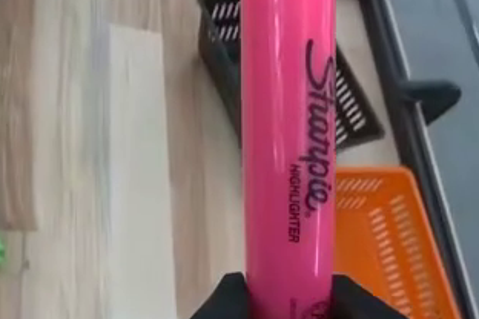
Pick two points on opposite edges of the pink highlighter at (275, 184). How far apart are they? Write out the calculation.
Real size ≈ 1.6 cm
Edge pixels: (244, 184), (333, 184)
Apparent size = 333 - 244 = 89 px
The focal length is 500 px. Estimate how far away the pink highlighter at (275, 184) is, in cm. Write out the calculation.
Depth = focal length * real size / apparent size = 500 * 1.6 / 89 = 9.0 cm
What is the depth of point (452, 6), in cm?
222.8
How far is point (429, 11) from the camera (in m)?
2.150
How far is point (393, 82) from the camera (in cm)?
48.5
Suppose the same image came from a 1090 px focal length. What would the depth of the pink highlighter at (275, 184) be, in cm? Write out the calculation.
Depth = focal length * real size / apparent size = 1090 * 1.6 / 89 = 19.6 cm
